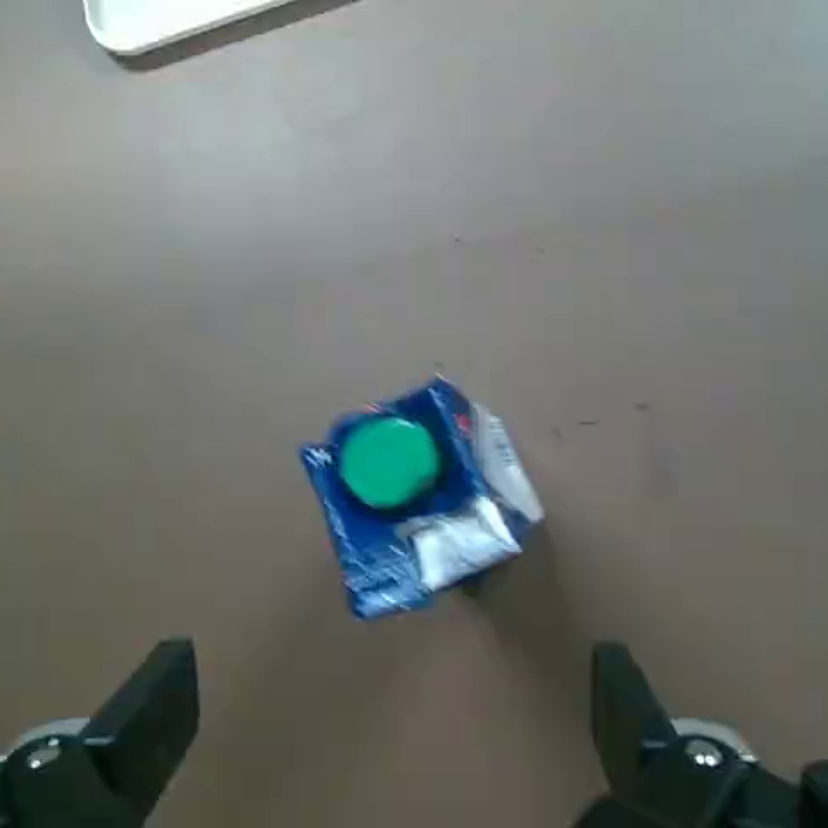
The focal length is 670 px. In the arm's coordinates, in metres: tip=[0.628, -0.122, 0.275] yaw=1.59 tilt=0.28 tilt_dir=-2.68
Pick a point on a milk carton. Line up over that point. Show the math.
Milk carton: at (409, 492)
Going straight down, the gripper lands at: (479, 561)
Gap right in the picture ≈ -0.011 m
Gap up in the picture ≈ 0.039 m
Picture right, in the arm's axes = (cos(yaw), sin(yaw)) = (cos(1.59), sin(1.59)) = (-0.019, 1.000)
Picture up, in the arm's axes = (-sin(yaw), cos(yaw)) = (-1.000, -0.019)
Move = gap right × picture right + gap up × picture up = -0.011 × (-0.019, 1.000) + 0.039 × (-1.000, -0.019) = (-0.039, -0.012) m
New position = tip + move = (0.628, -0.122) + (-0.039, -0.012) = (0.589, -0.134) m
Length of the move = √((-0.039)² + (-0.012)²) = 0.041 m
Already lined up (within 0.02 m)? 0.041 ≥ 0.02, so no
